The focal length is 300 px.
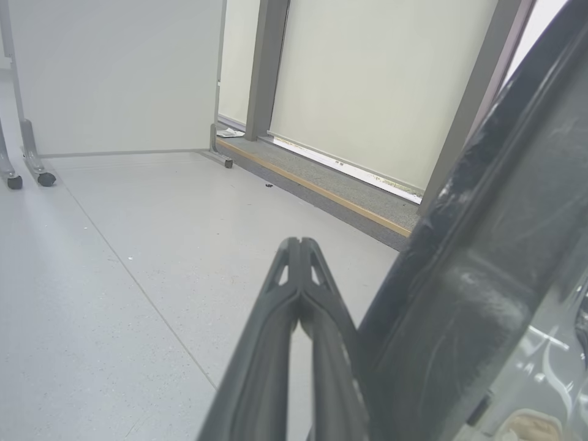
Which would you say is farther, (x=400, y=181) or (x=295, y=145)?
(x=295, y=145)

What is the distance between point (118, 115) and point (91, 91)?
0.147 m

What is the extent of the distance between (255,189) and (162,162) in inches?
23.34

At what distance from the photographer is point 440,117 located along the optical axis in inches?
50.04

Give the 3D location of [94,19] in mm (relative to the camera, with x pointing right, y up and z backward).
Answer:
(-805, 807, -1185)

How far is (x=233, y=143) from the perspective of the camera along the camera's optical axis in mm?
1912

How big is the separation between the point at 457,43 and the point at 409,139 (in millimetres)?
427

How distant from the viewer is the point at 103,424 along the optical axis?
53.6cm

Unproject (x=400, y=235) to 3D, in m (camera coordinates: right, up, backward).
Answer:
(0.447, -0.065, -1.257)

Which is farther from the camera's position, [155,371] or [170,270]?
[170,270]

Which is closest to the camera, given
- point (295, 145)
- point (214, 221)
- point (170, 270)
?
point (170, 270)

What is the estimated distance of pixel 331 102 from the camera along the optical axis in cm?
165.3

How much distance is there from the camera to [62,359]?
2.060 ft

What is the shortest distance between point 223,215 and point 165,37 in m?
0.872

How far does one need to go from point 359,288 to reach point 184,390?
606 mm

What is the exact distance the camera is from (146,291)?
841 millimetres

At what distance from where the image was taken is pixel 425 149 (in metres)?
1.352

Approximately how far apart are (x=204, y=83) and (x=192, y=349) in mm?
1374

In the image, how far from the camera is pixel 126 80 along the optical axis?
4.519ft

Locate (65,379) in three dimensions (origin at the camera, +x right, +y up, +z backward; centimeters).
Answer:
(-44.5, -31.1, -59.4)

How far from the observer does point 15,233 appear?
95.7cm

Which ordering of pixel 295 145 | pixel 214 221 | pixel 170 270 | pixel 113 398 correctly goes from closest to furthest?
pixel 113 398
pixel 170 270
pixel 214 221
pixel 295 145
